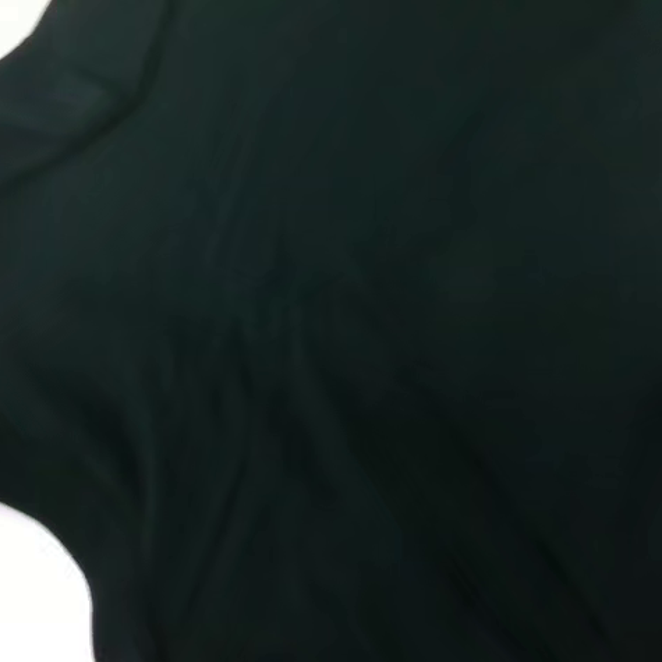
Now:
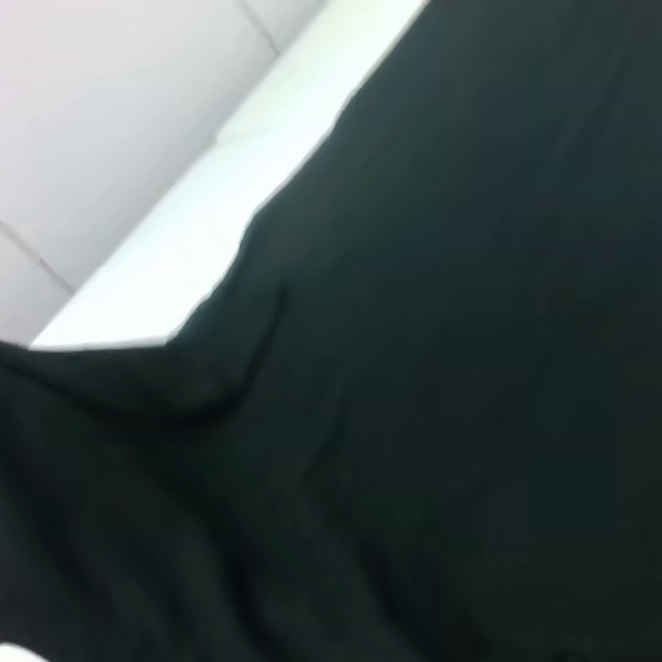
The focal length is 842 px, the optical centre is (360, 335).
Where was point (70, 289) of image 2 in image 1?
out of view
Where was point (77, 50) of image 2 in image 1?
out of view
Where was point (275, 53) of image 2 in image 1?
out of view
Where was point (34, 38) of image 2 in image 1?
out of view
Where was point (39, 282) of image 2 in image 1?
out of view
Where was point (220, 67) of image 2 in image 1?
out of view
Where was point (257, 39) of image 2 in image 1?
out of view
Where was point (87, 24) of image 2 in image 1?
out of view
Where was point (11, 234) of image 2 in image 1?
out of view
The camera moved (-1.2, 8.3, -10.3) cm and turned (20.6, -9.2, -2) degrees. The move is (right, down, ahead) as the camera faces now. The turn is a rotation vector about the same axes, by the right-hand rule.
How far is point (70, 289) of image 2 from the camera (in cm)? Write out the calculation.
Same point in image 1: out of view, so can't triangulate
Estimated depth: about 97.3 cm
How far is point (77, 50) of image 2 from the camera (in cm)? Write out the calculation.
Same point in image 1: out of view, so can't triangulate
Estimated depth: about 93.7 cm
